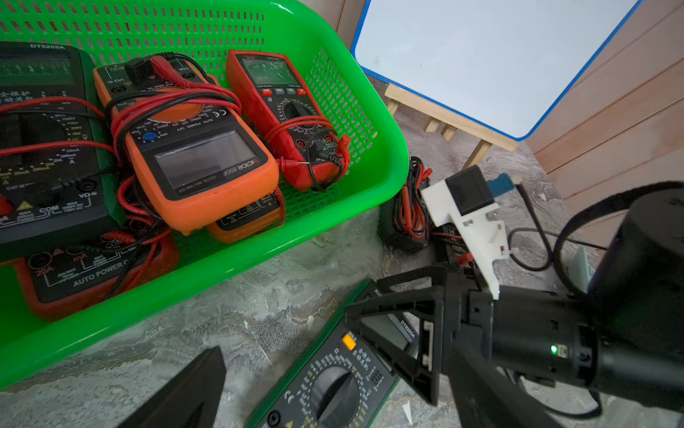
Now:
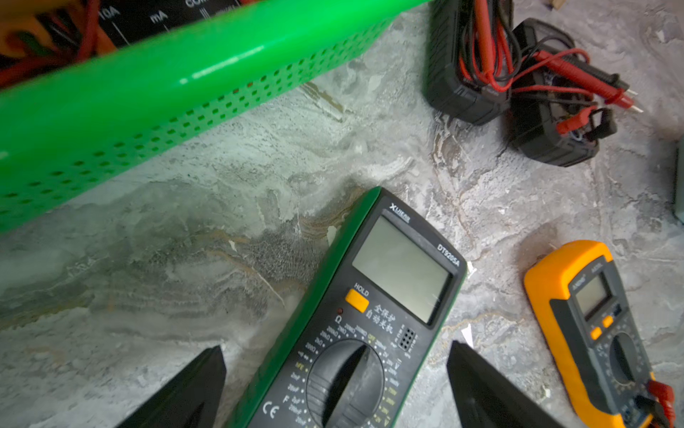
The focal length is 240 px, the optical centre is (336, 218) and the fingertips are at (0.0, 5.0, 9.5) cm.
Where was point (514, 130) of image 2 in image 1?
[437, 257]
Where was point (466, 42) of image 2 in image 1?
[397, 209]
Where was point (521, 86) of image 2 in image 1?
[437, 232]
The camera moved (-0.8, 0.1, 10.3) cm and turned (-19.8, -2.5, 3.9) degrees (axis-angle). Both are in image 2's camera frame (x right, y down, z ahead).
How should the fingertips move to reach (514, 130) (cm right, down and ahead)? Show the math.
Match in image 1: (437, 257)
Lens distortion: small
With the camera's turn undone = (437, 257) rotated by (19.8, 2.5, -3.9) degrees = (450, 166)
Shift in x = 450 - 514 = -64 px
Pixels from centre = 450 - 336 = 114 px
Depth = (focal length * move right - pixels from centre * move ahead) / shift = (240 * (-0.8) - 114 * 10.3) / (-64) = (-192 - 1174.2) / (-64) = -1366.2 / (-64) = 21.3 cm
Right of the camera ≈ 15.9 cm
Down from the camera ≈ -7.3 cm
From the fingertips = (right, down, depth) - fingertips = (15.9, -7.3, 21.3) - (0.0, 5.0, 9.5) = (15.9, -12.3, 11.8) cm
Would closing now pinch that exact spot? no
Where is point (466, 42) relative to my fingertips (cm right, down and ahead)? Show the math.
Match in image 1: (397, 209)
Lens distortion: small, but non-square pixels can throw off triangulation
Estimated depth ≈ 17.2 cm
Right of the camera ≈ 9.3 cm
Down from the camera ≈ -11.9 cm
From the fingertips = (right, down, depth) - fingertips = (9.3, -11.9, 17.2) - (0.0, 5.0, 9.5) = (9.3, -16.9, 7.7) cm
Would closing now pinch that exact spot? no
